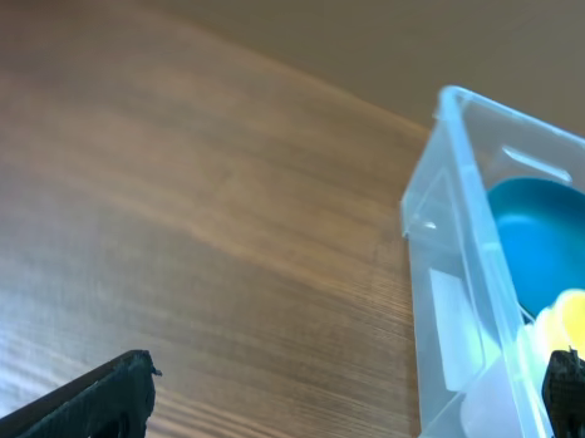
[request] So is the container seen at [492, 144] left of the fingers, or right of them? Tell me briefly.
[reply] right
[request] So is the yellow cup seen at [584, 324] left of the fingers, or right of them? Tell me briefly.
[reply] right
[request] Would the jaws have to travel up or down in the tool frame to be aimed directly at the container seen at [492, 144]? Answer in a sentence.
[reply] The gripper should go down.
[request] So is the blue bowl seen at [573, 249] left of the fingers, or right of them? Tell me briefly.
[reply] right
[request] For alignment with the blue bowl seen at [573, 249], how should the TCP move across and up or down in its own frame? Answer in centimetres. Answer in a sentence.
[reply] Move 23.5cm right and 13.9cm down.
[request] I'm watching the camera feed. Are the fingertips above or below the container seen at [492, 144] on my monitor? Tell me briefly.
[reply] In the picture, the fingertips are below the container seen at [492, 144].
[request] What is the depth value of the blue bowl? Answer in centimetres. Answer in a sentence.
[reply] That's 43.1cm.
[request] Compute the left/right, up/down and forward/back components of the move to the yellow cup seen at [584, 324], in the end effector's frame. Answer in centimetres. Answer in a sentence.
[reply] It's 14.1cm right, 8.9cm down and 12.4cm forward.
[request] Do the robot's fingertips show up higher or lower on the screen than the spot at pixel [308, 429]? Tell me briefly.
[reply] The robot's fingertips are higher in the camera image.
